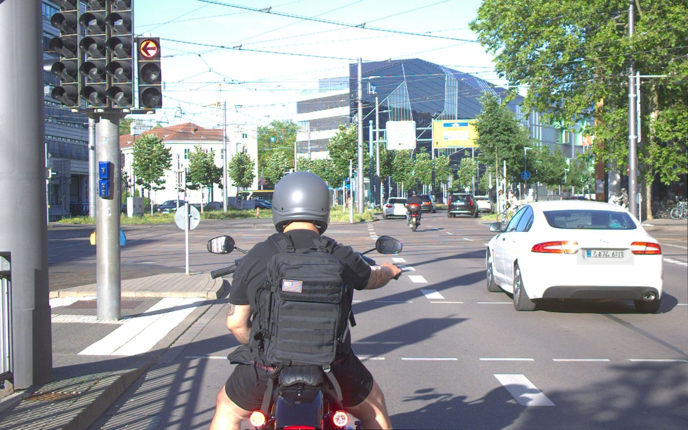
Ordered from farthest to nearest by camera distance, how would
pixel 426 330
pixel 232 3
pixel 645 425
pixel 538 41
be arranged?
pixel 538 41, pixel 232 3, pixel 426 330, pixel 645 425

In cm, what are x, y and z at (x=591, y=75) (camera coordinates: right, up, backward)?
(1325, 711, -6514)

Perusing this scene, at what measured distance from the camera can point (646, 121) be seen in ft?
203

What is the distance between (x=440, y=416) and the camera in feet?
28.0

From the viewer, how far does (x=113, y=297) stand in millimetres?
17093

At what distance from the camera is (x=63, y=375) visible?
376 inches

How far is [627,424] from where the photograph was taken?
825cm

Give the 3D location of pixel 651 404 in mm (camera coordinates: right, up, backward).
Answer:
(2293, -1425, -9096)

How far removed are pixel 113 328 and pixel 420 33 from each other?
21713mm

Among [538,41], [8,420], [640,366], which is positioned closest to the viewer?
[8,420]

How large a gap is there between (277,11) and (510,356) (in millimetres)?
16761

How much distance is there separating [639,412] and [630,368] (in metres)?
2.15

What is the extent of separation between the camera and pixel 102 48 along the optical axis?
1376 centimetres

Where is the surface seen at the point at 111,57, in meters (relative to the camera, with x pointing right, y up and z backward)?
(-2.58, 1.71, -13.77)

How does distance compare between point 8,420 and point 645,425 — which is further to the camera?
point 645,425

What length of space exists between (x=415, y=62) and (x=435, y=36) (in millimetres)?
5354

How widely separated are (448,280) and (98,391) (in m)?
12.9

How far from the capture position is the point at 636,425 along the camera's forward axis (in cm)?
823

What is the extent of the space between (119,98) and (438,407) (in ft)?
21.1

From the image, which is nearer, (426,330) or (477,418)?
(477,418)

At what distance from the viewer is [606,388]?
9673 mm

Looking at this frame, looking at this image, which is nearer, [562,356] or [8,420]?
[8,420]

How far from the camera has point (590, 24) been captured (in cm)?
6149
